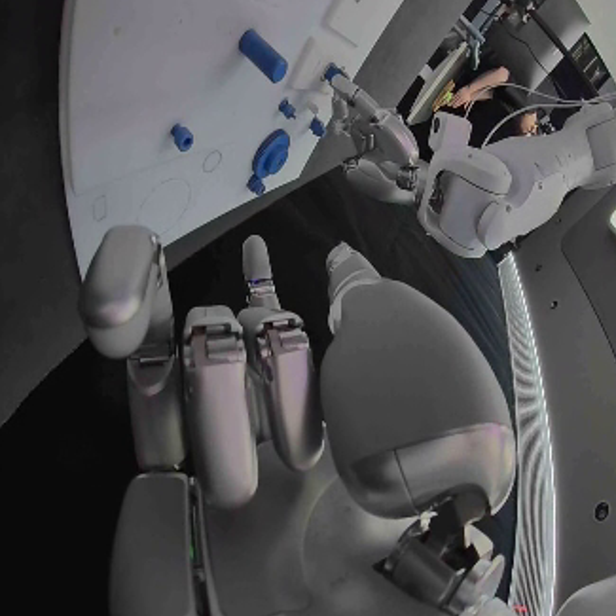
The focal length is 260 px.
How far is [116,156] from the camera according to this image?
12.4 cm

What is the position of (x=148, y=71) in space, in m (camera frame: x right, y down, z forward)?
(-0.093, -0.104, 0.103)

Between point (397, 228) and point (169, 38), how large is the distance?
1.459m

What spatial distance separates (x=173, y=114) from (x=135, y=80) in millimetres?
41

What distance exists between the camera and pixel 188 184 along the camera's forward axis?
22.7cm

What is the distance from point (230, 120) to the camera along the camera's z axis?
0.199 metres

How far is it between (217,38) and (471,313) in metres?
1.926

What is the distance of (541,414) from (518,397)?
0.228 metres

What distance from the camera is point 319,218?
3.373 feet

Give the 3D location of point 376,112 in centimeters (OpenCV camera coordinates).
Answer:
(7.8, -18.1, 25.4)

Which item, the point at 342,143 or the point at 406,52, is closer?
the point at 406,52

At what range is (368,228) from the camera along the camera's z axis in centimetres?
122.6

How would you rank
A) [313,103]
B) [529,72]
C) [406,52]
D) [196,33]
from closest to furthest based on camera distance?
[196,33] → [313,103] → [406,52] → [529,72]

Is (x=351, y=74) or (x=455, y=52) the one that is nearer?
(x=351, y=74)

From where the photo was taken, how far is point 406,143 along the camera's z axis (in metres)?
0.259

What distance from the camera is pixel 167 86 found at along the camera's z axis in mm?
121

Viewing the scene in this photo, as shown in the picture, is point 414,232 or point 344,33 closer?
point 344,33

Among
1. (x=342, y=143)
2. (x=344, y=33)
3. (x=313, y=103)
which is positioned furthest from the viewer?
(x=342, y=143)

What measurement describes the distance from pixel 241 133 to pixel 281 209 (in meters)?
0.682

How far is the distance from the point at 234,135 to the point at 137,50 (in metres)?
0.144

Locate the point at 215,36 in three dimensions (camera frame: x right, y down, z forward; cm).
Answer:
(-6.3, -13.6, 12.0)

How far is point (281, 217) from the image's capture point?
0.892 metres

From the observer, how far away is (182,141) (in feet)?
0.490
